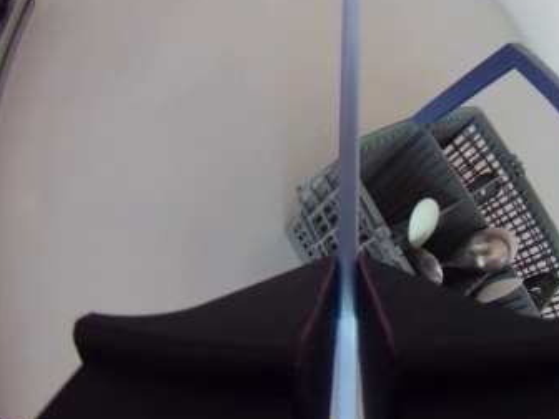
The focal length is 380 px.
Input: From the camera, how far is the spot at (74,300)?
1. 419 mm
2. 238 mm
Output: 2
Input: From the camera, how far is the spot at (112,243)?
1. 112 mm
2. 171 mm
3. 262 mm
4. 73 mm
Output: 3
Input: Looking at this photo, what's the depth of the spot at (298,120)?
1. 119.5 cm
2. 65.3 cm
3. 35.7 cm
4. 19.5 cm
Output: 3
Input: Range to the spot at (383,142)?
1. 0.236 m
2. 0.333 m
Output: 1
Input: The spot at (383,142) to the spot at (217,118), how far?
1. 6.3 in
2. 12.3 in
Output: 1
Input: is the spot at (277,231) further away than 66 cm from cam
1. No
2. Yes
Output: 1
